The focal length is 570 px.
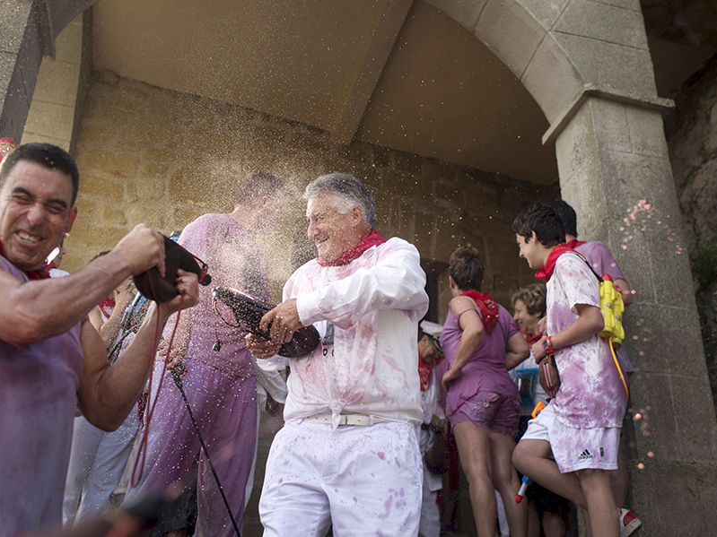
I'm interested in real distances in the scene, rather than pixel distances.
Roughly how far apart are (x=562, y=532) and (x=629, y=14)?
392 centimetres

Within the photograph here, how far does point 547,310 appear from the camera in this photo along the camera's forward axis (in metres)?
3.13

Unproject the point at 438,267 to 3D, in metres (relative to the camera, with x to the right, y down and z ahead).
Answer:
(1.04, -0.01, 7.41)

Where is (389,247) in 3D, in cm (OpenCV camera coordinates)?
(13, -8, 233)

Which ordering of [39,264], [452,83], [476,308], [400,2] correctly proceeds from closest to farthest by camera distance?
[39,264]
[476,308]
[400,2]
[452,83]

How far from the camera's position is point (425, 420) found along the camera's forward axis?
4064 mm

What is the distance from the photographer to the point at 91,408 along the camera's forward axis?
5.07 ft

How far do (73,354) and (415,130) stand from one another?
6.25 m

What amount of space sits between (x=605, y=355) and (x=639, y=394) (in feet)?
2.45

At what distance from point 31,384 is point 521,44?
172 inches

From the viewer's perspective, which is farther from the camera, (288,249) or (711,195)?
(288,249)

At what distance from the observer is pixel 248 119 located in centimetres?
677

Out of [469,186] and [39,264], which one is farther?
[469,186]

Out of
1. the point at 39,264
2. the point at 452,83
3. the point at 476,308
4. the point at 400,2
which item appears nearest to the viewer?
the point at 39,264

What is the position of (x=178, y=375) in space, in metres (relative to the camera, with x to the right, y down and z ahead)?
(-0.91, 0.54, 2.84)

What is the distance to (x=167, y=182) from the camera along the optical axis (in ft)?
20.2

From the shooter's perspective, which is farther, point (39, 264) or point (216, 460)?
point (216, 460)

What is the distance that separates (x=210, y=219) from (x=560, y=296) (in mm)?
1971

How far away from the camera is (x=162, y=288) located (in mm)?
1546

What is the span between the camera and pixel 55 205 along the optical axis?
57.2 inches

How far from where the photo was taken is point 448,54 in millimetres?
6029

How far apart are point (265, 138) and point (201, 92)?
0.88 meters

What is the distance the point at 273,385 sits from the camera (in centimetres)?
338
